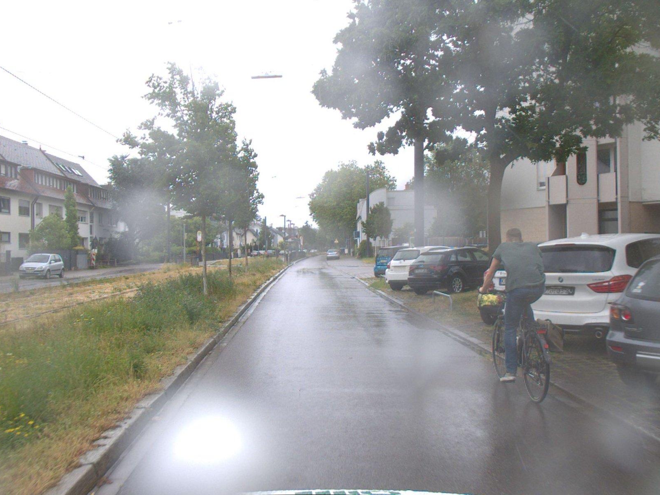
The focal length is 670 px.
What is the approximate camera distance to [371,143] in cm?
2108

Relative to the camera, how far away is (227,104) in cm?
1819

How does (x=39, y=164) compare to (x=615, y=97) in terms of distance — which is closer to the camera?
(x=615, y=97)

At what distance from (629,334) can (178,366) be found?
486 cm

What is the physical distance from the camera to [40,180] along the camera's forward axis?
204 ft

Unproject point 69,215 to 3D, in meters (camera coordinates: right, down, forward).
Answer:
(-22.72, -2.63, 57.46)

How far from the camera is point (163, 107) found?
16926 mm

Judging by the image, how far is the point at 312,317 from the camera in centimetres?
1531

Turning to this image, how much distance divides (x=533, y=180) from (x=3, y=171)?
4256 cm

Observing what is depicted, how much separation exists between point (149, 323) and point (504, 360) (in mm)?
5415

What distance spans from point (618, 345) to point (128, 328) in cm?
646

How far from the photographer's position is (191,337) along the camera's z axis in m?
9.73

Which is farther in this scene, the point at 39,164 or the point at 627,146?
the point at 39,164

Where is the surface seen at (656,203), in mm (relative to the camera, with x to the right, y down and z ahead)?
(15817, -2001, 32633)

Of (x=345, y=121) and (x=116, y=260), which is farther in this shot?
(x=116, y=260)

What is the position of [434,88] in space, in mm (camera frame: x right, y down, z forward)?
(2592, -3741, 16484)

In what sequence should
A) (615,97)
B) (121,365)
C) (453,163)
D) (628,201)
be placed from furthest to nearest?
(628,201), (453,163), (615,97), (121,365)

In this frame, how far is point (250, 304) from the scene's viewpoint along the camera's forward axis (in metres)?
17.8

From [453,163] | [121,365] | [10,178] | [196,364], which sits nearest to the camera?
[121,365]

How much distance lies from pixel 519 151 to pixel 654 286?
9773 mm

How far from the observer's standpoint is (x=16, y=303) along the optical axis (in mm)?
20813

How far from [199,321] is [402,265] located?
13.4 meters

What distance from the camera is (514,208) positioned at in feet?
119
